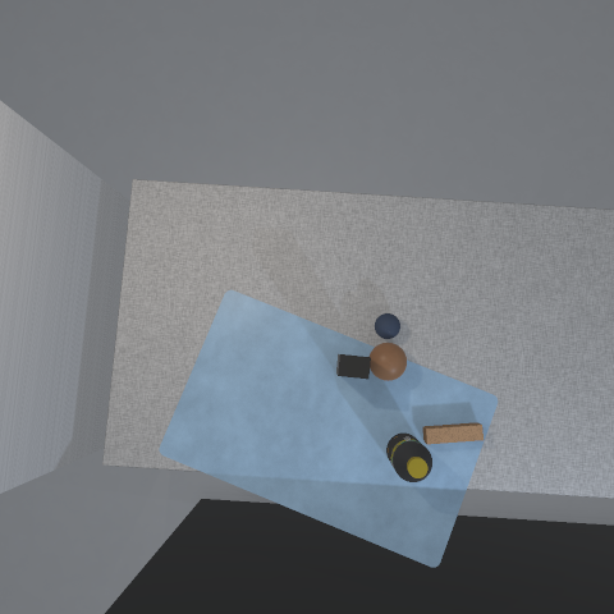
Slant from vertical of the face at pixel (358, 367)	90 degrees
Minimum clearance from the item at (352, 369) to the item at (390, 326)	4.4 centimeters
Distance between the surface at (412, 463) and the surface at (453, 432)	13.8 centimeters
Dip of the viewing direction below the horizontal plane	84 degrees
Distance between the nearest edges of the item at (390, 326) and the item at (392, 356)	0.7 centimeters
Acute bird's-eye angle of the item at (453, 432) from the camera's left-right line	4 degrees
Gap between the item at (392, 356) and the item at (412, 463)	9.8 centimeters
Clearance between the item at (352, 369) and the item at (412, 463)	12.0 centimeters
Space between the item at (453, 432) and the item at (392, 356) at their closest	10.0 centimeters
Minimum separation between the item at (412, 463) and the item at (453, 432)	0.8 centimeters
